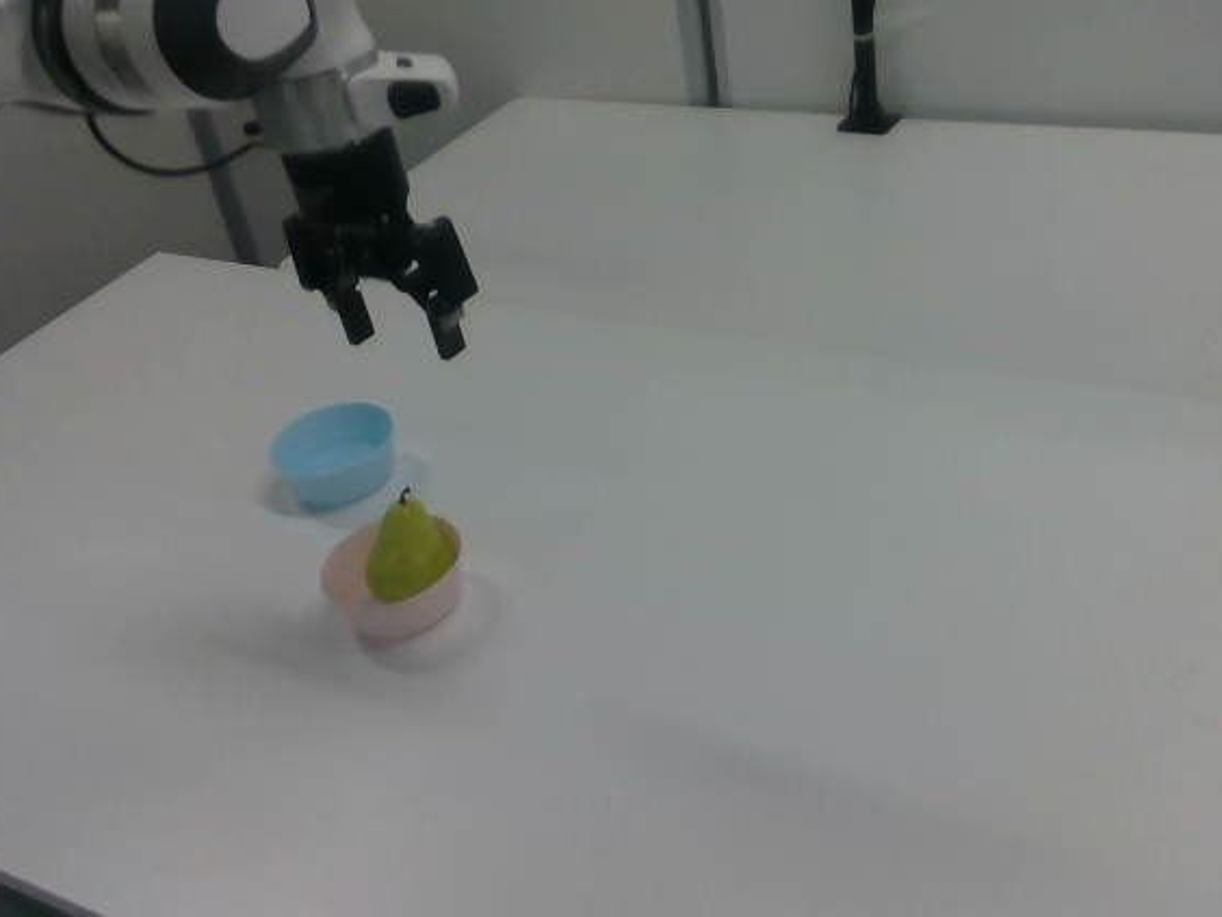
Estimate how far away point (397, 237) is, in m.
0.892
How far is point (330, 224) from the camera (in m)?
0.880
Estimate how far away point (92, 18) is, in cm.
73.4
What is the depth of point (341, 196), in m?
0.868
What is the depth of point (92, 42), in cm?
73.8
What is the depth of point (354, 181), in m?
0.865
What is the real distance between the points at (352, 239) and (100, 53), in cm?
21.9
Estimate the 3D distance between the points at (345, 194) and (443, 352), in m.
0.131
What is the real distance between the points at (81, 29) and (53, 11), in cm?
2.4
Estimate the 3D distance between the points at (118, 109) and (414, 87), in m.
0.179
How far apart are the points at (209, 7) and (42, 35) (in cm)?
11.2
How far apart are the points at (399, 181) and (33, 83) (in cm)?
22.8
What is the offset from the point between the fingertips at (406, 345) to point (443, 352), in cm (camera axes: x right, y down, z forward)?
3.4, 0.6, -3.7
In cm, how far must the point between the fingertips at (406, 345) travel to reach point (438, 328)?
5.7
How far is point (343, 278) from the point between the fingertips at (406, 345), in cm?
6.6
